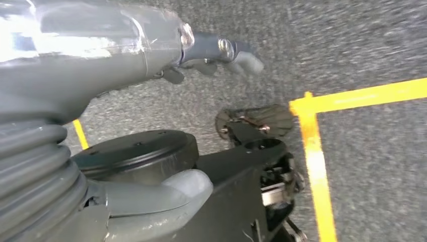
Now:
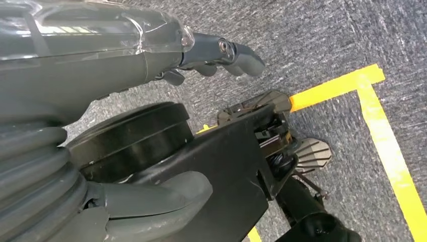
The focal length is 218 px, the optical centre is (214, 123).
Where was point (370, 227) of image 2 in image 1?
out of view
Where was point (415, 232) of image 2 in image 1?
out of view
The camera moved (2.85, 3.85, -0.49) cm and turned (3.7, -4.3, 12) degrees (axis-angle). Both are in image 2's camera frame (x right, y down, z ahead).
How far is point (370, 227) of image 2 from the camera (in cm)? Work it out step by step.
In image 1: out of view, so can't triangulate
Depth by eye ≈ 49.7 cm
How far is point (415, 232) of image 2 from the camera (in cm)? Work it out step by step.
In image 1: out of view, so can't triangulate
Depth by eye ≈ 46.1 cm
